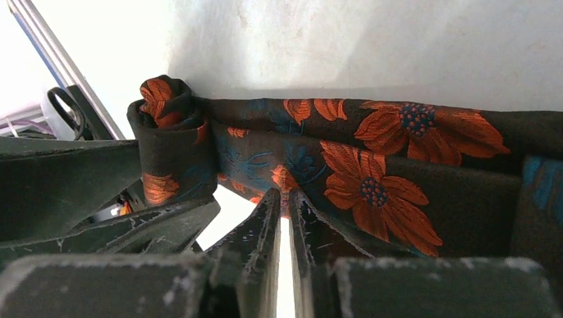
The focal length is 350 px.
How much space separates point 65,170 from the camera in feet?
0.490

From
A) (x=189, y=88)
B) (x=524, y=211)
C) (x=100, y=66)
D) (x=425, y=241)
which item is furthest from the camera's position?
(x=100, y=66)

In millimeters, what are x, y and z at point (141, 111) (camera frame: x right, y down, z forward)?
(-68, -23, 172)

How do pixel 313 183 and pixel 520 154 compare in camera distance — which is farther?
pixel 313 183

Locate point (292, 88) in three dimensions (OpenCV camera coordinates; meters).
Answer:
(0.004, -0.027, 0.132)

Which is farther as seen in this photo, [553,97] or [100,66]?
[100,66]

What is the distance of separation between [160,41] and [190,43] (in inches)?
1.32

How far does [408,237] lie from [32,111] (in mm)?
727

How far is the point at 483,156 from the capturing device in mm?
80

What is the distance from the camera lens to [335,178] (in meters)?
0.113

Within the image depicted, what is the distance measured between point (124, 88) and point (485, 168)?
0.257m

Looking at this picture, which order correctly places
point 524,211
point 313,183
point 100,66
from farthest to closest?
point 100,66
point 313,183
point 524,211

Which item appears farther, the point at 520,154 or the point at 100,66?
the point at 100,66

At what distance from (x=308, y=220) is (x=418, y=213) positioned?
3.0cm

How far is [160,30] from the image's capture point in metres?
0.190

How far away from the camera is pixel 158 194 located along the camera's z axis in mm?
162

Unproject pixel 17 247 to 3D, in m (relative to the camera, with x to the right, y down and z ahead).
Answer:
(-0.074, 0.025, 0.099)

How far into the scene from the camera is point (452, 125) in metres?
0.081

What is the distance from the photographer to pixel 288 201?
129mm

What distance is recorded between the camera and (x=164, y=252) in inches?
5.77

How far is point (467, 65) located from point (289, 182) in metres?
0.073

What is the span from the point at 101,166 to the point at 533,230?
0.161 meters

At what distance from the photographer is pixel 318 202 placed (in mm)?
122
